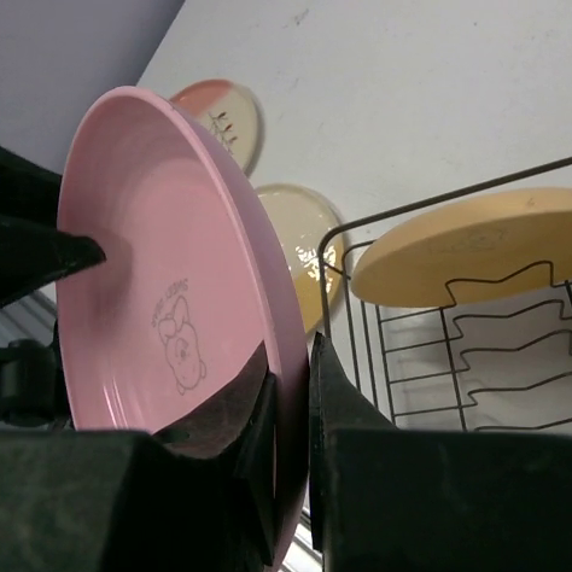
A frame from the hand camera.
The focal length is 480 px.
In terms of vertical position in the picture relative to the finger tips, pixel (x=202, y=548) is further down.
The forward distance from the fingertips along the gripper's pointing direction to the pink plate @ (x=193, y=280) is 4.2 centimeters.
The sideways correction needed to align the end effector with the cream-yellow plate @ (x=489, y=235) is 10.9 centimeters to the right.
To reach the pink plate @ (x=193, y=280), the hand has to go left.
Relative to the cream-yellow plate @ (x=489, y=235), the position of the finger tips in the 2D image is lower.
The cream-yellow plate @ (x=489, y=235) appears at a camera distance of 28.4 centimeters.
